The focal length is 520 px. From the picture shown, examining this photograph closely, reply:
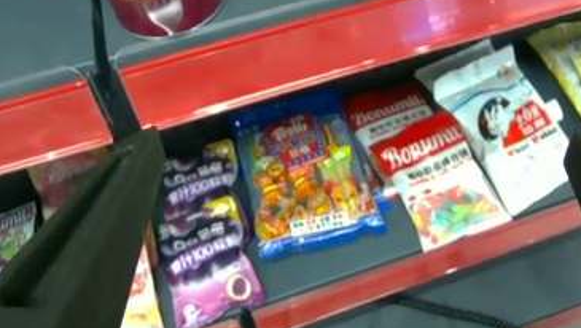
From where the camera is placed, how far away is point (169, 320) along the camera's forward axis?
25.05 inches

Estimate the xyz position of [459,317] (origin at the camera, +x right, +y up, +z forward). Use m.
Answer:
(0.331, -0.300, 0.988)

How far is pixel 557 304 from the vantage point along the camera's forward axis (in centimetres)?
98.8

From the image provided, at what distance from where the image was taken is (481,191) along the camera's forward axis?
0.67 meters

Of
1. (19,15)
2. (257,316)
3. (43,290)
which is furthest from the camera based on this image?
(257,316)

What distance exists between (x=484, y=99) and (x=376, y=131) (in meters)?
0.16

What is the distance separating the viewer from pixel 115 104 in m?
0.32

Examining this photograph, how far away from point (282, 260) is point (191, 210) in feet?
0.47

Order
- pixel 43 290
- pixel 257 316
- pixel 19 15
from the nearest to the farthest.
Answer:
pixel 43 290, pixel 19 15, pixel 257 316

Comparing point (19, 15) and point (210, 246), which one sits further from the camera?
point (210, 246)

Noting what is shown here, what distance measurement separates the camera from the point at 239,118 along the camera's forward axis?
2.474ft

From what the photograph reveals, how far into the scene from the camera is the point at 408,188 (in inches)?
26.34

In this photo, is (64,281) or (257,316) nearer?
(64,281)

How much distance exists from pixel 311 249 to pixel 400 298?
0.43 m

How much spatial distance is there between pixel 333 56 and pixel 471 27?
92 mm

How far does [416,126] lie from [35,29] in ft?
1.66

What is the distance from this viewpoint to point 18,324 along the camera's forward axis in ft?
0.25

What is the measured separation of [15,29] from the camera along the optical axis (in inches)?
13.05

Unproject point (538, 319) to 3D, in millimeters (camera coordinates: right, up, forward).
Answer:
(487, -304, 978)

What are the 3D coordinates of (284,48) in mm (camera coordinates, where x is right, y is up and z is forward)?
(-3, 68, 308)

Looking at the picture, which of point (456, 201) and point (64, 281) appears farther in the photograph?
point (456, 201)

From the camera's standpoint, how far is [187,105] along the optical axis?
31.1 cm

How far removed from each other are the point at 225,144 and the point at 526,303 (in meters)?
0.68
